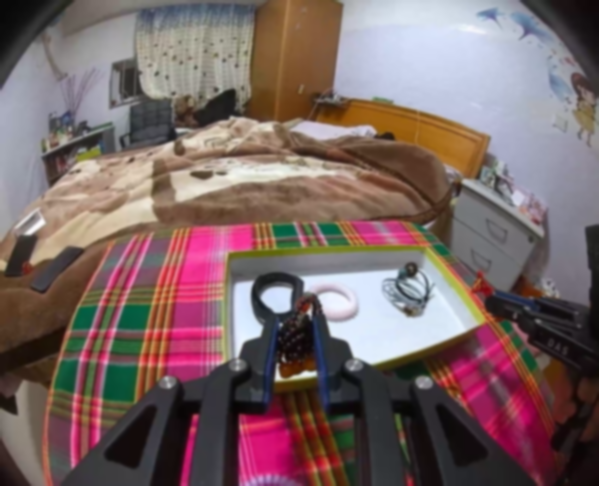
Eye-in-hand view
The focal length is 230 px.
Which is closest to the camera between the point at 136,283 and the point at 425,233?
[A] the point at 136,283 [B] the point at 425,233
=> A
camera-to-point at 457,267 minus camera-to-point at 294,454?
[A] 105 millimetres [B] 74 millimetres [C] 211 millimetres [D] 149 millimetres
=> C
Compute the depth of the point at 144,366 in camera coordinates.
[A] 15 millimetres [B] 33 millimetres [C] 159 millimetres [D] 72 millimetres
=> C
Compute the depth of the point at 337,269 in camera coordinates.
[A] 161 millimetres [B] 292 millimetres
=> B
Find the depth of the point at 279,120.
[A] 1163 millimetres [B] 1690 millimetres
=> B
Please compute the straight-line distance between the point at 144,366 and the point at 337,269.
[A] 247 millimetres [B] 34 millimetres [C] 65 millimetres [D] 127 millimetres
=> A
